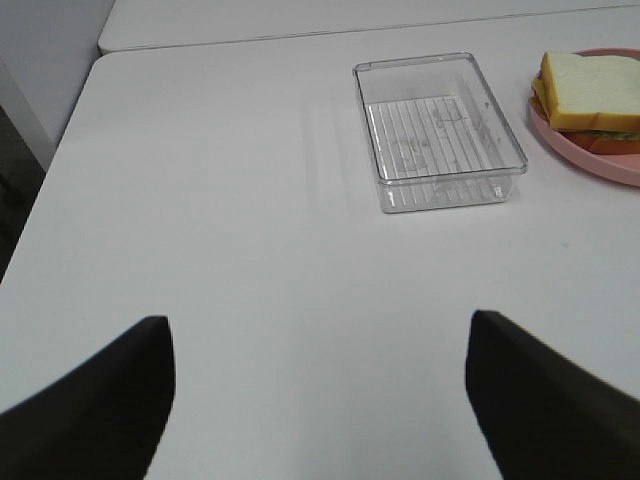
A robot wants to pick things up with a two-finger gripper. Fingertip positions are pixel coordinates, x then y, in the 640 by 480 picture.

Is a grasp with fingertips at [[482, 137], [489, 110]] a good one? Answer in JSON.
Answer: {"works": false, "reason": "too_narrow"}

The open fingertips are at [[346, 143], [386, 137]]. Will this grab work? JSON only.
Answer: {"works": true}

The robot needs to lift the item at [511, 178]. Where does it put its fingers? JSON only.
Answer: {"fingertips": [[466, 138], [515, 129]]}

